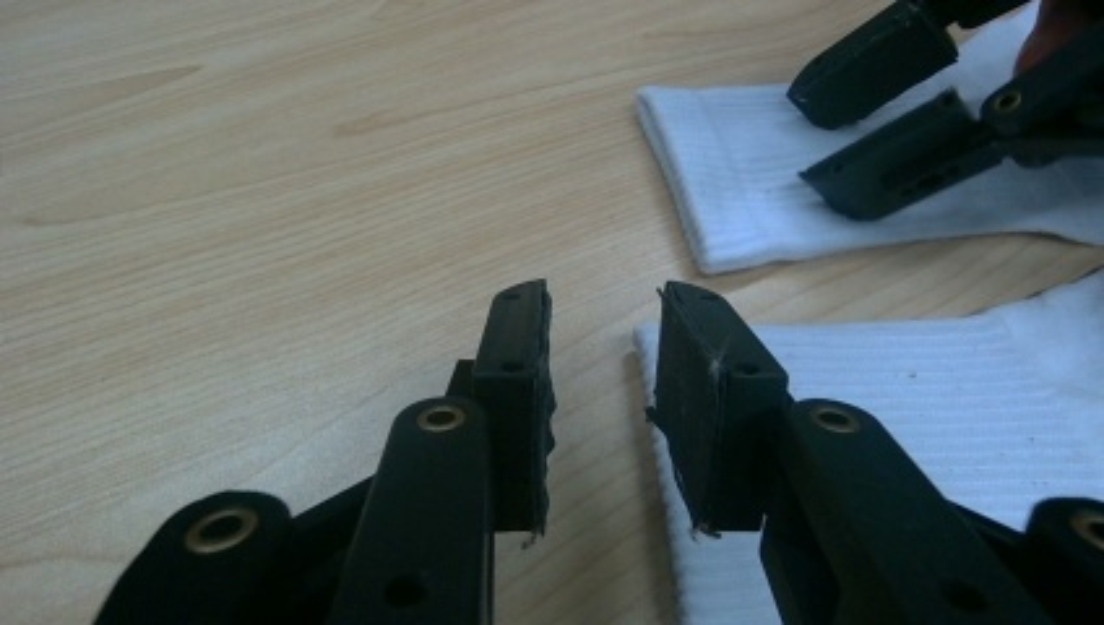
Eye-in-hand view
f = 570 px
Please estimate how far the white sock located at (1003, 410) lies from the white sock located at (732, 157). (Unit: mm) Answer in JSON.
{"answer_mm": 97}

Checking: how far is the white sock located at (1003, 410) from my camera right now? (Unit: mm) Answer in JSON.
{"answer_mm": 134}

